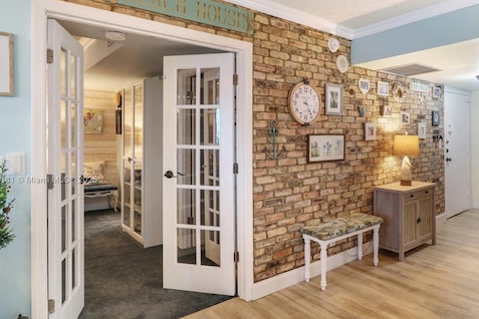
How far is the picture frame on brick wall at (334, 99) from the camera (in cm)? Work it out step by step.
Endpoints: (333, 83), (333, 115)
Actual span ~ 33.9 cm
Apparent span = 115 - 83 = 32 px
Focal length ~ 340 px
Distance = focal length * actual span / apparent span = 340 * 33.9 / 32 = 360.2 cm
